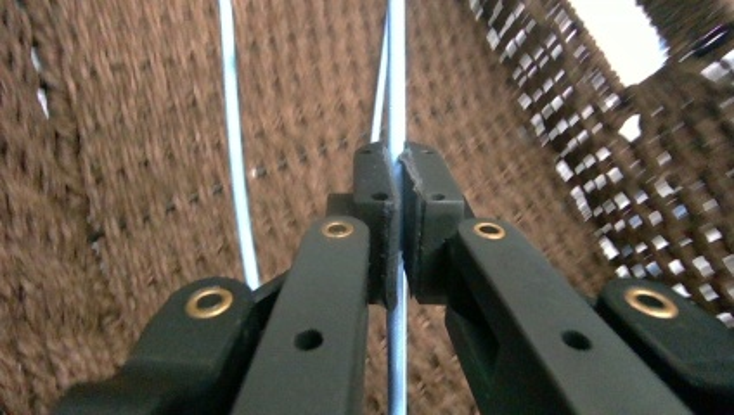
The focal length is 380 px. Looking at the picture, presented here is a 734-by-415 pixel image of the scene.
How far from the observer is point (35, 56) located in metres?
0.171

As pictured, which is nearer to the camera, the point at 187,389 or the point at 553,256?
the point at 187,389

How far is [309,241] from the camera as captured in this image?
2.99 inches

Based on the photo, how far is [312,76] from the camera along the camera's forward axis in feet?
0.693

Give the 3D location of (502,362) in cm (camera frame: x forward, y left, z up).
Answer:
(6.1, -2.2, -2.5)

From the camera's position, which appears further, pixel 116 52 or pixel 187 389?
pixel 116 52

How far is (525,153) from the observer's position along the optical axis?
0.769ft

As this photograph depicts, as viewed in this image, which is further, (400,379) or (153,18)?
(153,18)

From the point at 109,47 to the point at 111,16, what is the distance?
1.9 cm

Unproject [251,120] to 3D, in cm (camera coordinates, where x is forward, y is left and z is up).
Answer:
(19.4, 6.0, 4.5)

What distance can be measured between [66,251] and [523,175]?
0.751 feet

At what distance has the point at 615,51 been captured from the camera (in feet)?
0.607

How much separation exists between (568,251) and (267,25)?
219 mm

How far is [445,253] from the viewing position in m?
0.088

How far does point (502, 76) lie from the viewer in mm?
246

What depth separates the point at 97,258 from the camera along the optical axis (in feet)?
0.523

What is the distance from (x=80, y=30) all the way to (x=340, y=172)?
144mm

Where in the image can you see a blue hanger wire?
(395, 78)
